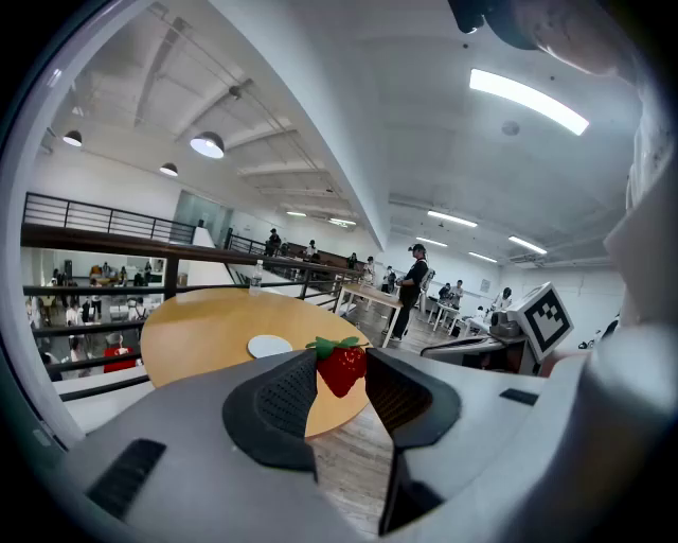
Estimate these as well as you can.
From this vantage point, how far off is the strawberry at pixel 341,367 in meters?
0.10 meters.
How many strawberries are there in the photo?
There is one strawberry.
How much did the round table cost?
Can't tell from the photo.
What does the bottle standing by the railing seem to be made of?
It seems to be made of clear plastic.
